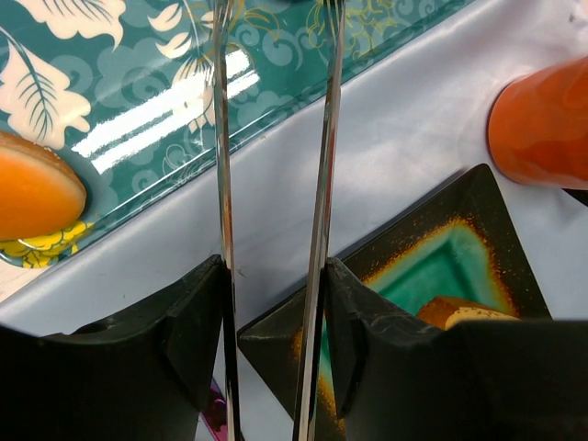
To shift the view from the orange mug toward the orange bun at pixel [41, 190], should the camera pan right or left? Left.
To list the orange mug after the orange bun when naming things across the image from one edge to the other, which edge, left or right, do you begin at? Left.
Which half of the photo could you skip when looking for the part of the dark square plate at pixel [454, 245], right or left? Left.
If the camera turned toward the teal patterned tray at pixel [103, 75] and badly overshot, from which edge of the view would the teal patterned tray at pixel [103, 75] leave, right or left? Right.
